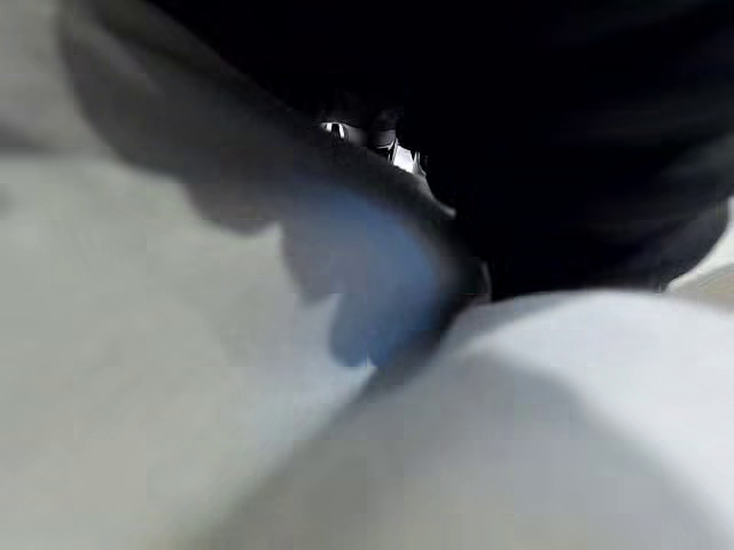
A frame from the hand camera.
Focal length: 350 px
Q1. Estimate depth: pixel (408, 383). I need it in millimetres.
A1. about 65mm

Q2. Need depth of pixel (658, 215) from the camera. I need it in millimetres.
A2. about 84mm

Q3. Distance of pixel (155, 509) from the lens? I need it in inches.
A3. about 2in

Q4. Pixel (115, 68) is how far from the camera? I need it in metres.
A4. about 0.05m

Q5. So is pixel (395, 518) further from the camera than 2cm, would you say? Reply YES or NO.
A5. YES

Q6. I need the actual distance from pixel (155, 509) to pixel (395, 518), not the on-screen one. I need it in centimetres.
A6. about 3cm

